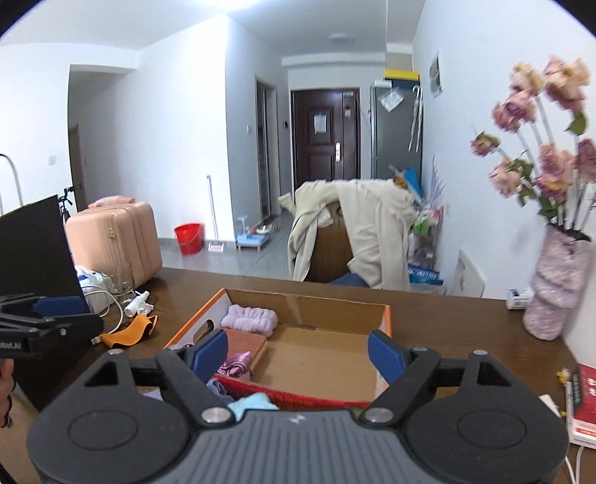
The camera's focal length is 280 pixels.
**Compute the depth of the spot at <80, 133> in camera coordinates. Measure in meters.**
2.90 m.

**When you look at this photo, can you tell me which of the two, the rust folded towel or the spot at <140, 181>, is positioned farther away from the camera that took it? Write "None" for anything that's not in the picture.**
The spot at <140, 181>.

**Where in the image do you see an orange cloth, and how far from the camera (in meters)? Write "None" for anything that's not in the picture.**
<130, 330>, 0.51 m

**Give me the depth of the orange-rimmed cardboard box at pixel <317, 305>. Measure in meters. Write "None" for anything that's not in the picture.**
0.52 m.

